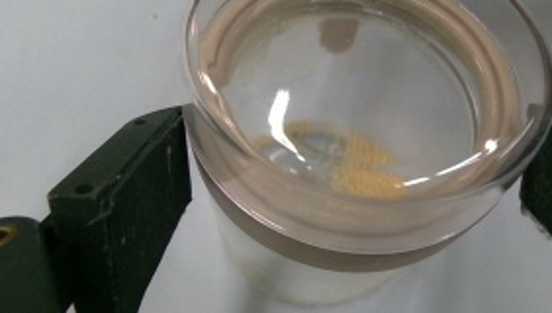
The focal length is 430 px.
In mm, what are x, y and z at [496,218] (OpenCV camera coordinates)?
(95, 27, 178)

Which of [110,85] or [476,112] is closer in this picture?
[476,112]

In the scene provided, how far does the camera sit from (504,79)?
0.273 feet

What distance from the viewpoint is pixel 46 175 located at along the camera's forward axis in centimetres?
18.3

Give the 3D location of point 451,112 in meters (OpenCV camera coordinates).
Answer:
(0.038, -0.010, 0.090)

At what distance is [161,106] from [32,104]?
2.22 inches

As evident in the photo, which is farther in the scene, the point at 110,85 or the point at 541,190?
the point at 110,85

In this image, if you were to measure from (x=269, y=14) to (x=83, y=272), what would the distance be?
0.062 metres

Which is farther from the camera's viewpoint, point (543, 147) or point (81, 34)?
point (81, 34)

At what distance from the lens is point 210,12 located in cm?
8.7

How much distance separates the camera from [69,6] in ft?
0.724

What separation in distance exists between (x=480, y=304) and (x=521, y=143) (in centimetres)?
10.8

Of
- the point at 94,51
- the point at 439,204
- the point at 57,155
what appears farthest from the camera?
the point at 94,51

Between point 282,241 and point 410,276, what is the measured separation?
0.364ft

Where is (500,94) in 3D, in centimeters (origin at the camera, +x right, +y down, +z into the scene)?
(4.6, -1.3, 8.3)

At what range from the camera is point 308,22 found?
97 millimetres

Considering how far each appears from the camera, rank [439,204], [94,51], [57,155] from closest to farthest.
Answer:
[439,204] → [57,155] → [94,51]

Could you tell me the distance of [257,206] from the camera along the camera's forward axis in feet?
0.243

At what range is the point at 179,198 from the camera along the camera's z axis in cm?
9.7

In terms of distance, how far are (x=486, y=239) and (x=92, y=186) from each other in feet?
0.524

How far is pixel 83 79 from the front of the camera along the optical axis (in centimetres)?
20.3

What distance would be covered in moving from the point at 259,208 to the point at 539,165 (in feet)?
0.210

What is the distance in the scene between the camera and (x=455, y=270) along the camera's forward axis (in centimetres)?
16.9
